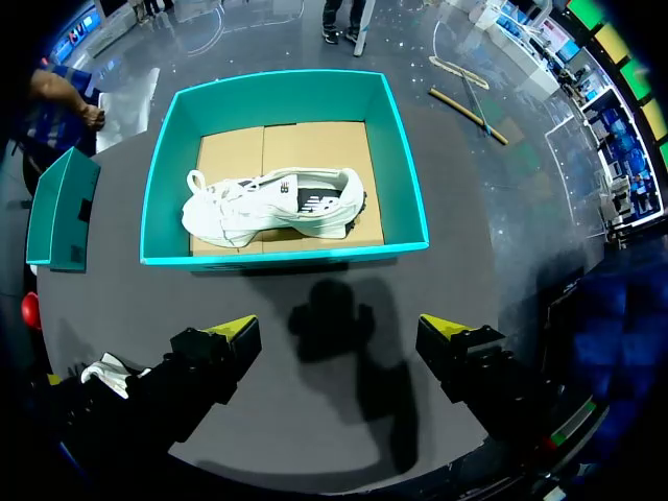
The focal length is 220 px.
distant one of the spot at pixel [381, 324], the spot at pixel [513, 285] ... the spot at pixel [513, 285]
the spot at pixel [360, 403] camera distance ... 33.0 centimeters
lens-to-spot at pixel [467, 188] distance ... 43.9 centimeters
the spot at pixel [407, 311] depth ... 37.2 centimeters
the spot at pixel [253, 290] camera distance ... 34.6 centimeters
